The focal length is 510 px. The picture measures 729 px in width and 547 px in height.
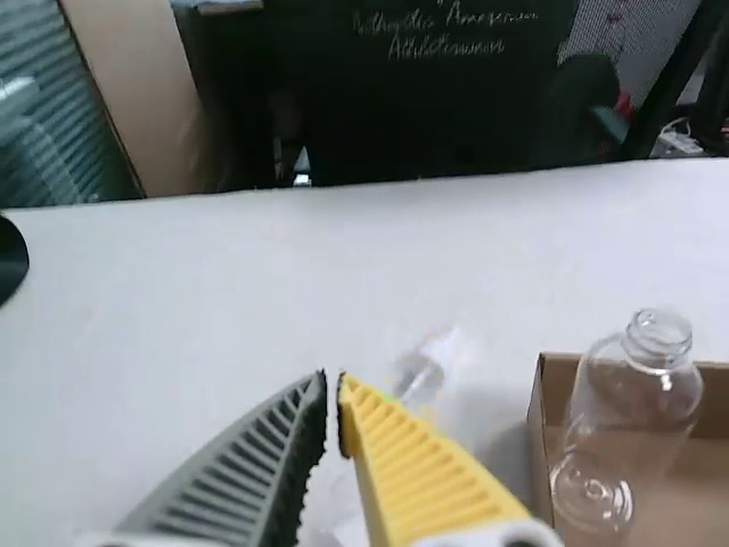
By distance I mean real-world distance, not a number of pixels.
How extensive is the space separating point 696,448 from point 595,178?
265 millimetres

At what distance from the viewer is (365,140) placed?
0.600 m

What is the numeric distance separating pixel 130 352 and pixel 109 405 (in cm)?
4.2

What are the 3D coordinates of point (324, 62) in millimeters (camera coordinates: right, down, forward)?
(-42, -215, 525)

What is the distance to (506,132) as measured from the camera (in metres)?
0.577

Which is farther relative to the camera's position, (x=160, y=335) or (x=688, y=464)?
(x=160, y=335)

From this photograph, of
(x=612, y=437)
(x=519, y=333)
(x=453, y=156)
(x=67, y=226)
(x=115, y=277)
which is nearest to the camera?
(x=612, y=437)

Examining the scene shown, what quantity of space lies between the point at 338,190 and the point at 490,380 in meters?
0.245

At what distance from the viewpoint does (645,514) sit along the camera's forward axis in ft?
0.759

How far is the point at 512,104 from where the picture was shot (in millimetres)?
547

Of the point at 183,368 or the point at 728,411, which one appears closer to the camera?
the point at 728,411

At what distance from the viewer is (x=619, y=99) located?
1.870 feet

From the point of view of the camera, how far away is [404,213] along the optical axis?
0.437 m

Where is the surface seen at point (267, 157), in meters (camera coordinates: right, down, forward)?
(-0.328, -0.385, 1.710)

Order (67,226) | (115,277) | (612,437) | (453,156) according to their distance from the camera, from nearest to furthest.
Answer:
(612,437) → (115,277) → (67,226) → (453,156)

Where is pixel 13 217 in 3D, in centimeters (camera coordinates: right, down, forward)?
(-33.6, -5.4, 49.2)

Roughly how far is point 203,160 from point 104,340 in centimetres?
105.7

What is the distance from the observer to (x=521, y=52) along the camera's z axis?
496mm

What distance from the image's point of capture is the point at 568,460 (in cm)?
23.8

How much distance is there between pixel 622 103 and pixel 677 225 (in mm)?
245

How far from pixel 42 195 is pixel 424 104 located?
72.2cm

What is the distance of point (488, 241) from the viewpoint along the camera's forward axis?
39.8 cm
